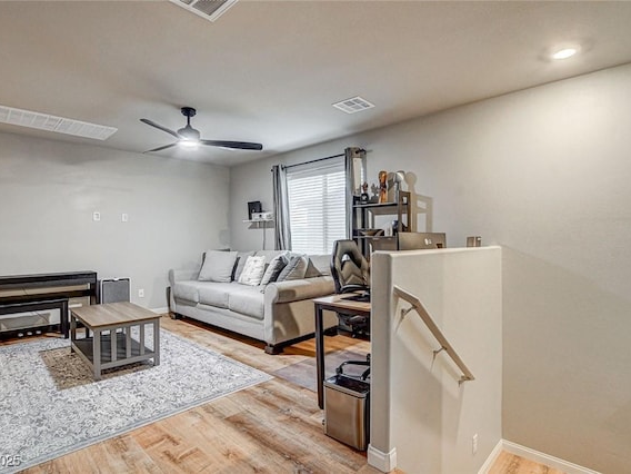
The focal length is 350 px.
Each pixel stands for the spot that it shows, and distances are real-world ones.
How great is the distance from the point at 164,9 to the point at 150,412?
2.63m

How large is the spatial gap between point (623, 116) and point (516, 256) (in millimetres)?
1257

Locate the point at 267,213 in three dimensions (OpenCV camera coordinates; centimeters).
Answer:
(-79, -39, 575)

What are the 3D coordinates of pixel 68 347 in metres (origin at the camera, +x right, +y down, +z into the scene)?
(-2.79, 1.25, 3.95)

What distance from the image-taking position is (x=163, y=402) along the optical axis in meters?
2.70

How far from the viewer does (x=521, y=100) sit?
9.99ft

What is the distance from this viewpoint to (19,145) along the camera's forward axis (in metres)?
4.46

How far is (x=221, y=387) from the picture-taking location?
2.97 m

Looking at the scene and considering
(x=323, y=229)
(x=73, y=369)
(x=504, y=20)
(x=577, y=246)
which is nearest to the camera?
(x=504, y=20)

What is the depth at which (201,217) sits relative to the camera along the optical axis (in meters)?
6.27

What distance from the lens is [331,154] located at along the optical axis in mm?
4775

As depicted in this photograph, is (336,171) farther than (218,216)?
No

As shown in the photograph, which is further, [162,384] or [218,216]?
[218,216]

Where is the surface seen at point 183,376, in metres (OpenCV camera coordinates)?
(-1.19, 1.26, 3.18)

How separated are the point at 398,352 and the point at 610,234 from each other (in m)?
1.98

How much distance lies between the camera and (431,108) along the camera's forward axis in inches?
139

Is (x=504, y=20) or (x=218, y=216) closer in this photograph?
(x=504, y=20)

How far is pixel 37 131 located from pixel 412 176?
455 cm

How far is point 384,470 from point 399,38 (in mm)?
2538

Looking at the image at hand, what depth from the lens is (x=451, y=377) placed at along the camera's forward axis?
93.0 inches

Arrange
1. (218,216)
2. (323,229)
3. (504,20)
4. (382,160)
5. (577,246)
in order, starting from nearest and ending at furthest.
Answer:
(504,20) → (577,246) → (382,160) → (323,229) → (218,216)

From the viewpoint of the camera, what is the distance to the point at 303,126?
161 inches

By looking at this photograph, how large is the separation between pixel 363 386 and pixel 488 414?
1.41m
